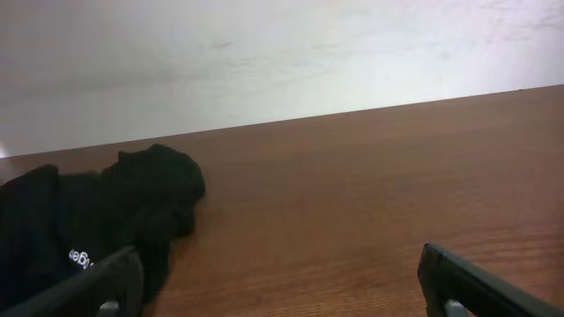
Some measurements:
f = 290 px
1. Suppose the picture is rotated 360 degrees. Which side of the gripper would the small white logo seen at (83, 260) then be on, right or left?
Left.
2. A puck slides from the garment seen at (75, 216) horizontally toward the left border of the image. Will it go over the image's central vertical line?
No.
